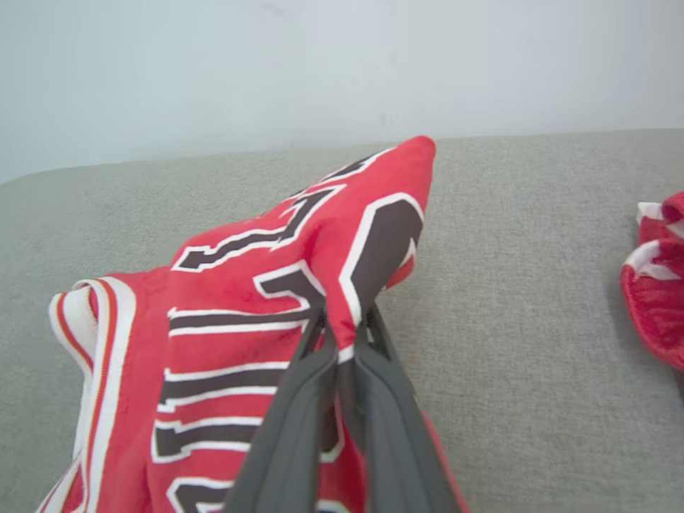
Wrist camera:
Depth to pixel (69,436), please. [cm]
~21.8 cm

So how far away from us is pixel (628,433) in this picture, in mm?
~151 mm

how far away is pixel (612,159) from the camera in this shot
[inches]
~10.4 in

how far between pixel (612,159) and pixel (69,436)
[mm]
~430 mm

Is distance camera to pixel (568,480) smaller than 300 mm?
Yes

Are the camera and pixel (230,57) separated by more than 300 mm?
Yes

